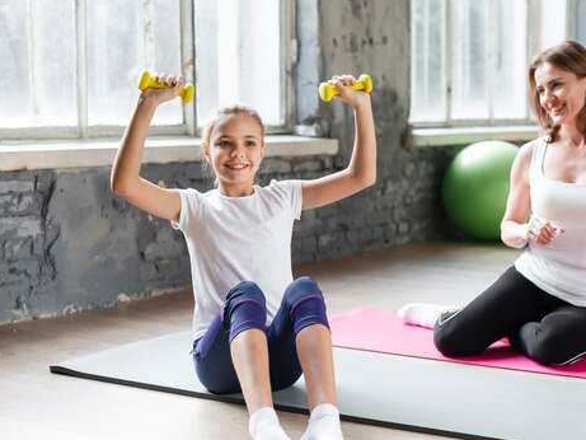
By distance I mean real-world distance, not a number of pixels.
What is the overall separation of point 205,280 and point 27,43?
1.92 meters

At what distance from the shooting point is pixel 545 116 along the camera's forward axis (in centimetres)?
348

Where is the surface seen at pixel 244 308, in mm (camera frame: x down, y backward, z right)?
(217, -2627, -119)

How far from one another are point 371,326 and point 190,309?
0.83m

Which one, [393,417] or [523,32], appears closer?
[393,417]

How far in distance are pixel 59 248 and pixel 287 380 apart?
160 cm

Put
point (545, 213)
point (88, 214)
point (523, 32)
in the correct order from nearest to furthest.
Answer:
point (545, 213) → point (88, 214) → point (523, 32)

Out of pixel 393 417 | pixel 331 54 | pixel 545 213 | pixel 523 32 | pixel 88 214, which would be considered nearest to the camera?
pixel 393 417

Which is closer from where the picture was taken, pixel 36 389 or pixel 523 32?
pixel 36 389

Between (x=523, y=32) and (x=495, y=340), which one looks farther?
(x=523, y=32)

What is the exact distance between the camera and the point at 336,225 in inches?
231

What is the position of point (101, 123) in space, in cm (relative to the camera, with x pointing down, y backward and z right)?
(-42, -468, -83)

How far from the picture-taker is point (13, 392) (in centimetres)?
305

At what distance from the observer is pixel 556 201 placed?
3.34 m

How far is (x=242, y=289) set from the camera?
8.83 feet

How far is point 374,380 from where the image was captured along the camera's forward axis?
3095 mm

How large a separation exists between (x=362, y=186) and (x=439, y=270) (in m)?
2.53

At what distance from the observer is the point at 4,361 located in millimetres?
3441

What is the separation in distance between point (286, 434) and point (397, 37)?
4096mm

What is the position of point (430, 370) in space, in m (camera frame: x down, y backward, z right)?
(0.46, -3.23, 0.42)

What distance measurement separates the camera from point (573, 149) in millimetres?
3406

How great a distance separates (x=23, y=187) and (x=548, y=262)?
1974mm

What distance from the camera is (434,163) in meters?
6.77
